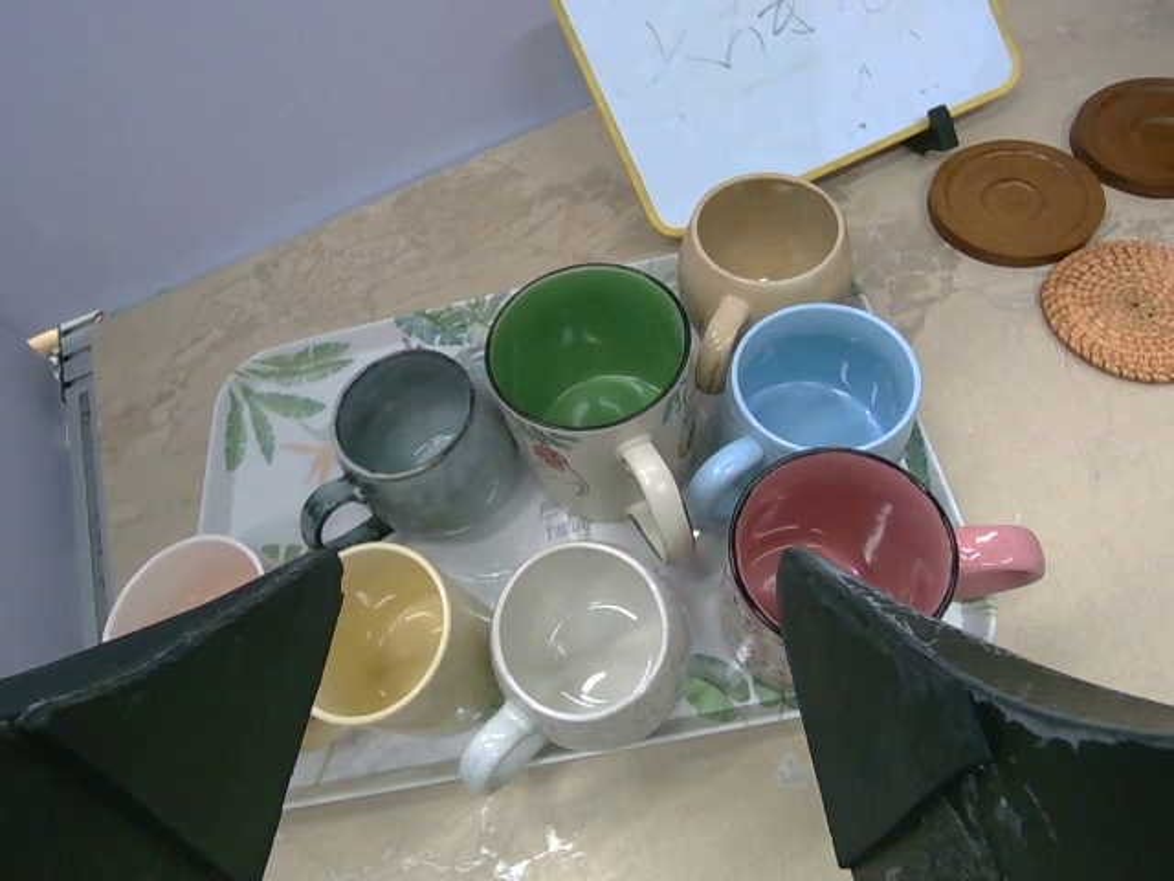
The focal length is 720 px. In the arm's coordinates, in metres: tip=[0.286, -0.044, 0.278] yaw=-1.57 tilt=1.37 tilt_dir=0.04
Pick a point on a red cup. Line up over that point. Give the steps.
Red cup: pixel (850, 505)
Where the gripper would land: (653, 729)
Error right in the image: about 0.096 m
Error up in the image: about 0.084 m
Image right, in the arm's axes = (cos(yaw), sin(yaw)) = (cos(-1.57), sin(-1.57)) = (0.001, -1.000)
Image up, in the arm's axes = (-sin(yaw), cos(yaw)) = (1.000, 0.001)
Move = error right * image right + error up * image up = 0.096 * (0.001, -1.000) + 0.084 * (1.000, 0.001) = (0.084, -0.096) m
Target = tip + move = (0.286, -0.044) + (0.084, -0.096) = (0.370, -0.140) m
Distance to move = sqrt(0.084^2 + (-0.096)^2) = 0.128 m
Lined up before moving (within 0.02 m)? 0.128 >= 0.02, so no
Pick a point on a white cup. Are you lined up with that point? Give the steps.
White cup: pixel (589, 637)
Where the gripper would land: (653, 729)
Error right in the image: about -0.036 m
Error up in the image: about 0.055 m
Image right, in the arm's axes = (cos(yaw), sin(yaw)) = (cos(-1.57), sin(-1.57)) = (0.001, -1.000)
Image up, in the arm's axes = (-sin(yaw), cos(yaw)) = (1.000, 0.001)
Move = error right * image right + error up * image up = -0.036 * (0.001, -1.000) + 0.055 * (1.000, 0.001) = (0.055, 0.036) m
Target = tip + move = (0.286, -0.044) + (0.055, 0.036) = (0.341, -0.008) m
Distance to move = sqrt(0.055^2 + 0.036^2) = 0.066 m
Lined up (within 0.02 m)? 0.066 >= 0.02, so no
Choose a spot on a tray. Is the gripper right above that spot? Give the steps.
Tray: pixel (270, 454)
Where the gripper would land: (653, 729)
Error right in the image: about -0.258 m
Error up in the image: about 0.191 m
Image right, in the arm's axes = (cos(yaw), sin(yaw)) = (cos(-1.57), sin(-1.57)) = (0.001, -1.000)
Image up, in the arm's axes = (-sin(yaw), cos(yaw)) = (1.000, 0.001)
Move = error right * image right + error up * image up = -0.258 * (0.001, -1.000) + 0.191 * (1.000, 0.001) = (0.191, 0.258) m
Target = tip + move = (0.286, -0.044) + (0.191, 0.258) = (0.477, 0.214) m
Distance to move = sqrt(0.191^2 + 0.258^2) = 0.321 m
Lined up (within 0.02 m)? 0.321 >= 0.02, so no
